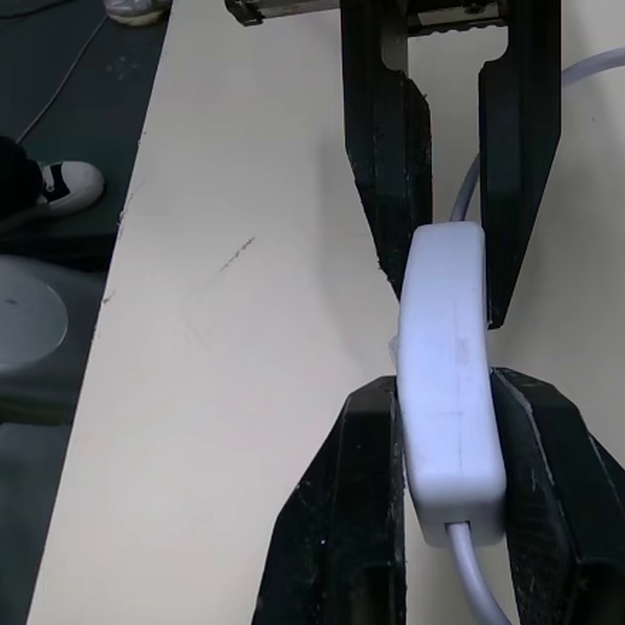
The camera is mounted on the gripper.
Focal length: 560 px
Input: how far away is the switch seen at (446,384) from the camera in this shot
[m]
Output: Maybe 0.08 meters.
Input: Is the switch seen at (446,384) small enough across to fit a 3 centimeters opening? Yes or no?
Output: yes
